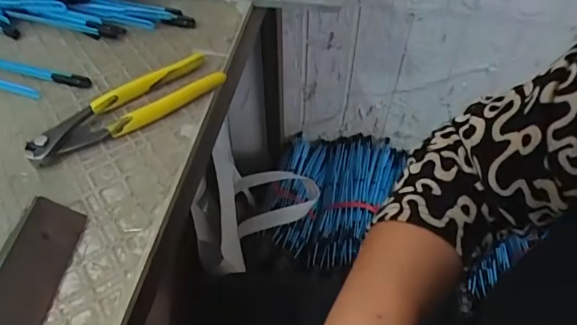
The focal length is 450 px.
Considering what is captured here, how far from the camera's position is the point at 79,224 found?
309 millimetres

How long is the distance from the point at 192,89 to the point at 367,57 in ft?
1.31

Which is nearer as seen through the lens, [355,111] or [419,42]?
[419,42]

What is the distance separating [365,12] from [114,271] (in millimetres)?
471

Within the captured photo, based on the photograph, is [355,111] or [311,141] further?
[311,141]

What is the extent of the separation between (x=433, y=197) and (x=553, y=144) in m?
0.08

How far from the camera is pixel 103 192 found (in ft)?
1.08

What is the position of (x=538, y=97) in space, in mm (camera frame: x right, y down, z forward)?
(141, -37, 255)

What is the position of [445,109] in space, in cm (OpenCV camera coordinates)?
(28.3, -9.5, 81.4)

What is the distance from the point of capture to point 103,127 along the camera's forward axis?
365 mm

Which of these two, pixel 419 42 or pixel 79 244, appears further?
pixel 419 42

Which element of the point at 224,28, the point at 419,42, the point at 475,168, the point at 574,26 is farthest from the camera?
the point at 419,42

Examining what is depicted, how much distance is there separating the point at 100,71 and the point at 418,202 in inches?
11.99

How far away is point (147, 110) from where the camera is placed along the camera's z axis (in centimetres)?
36.8

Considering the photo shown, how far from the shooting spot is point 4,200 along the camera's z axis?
0.33m

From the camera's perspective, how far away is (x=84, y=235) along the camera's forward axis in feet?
1.01

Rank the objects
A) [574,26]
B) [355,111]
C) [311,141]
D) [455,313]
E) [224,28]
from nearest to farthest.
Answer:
[455,313]
[224,28]
[574,26]
[355,111]
[311,141]

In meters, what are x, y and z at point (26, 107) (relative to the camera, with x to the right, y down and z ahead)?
(-0.224, -0.047, 0.387)

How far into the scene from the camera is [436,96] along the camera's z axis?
768 mm

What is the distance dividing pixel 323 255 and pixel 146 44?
43.6 cm

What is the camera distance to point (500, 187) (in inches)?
11.08

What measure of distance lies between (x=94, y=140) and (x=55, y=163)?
0.109 ft

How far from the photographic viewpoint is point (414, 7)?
64.9cm
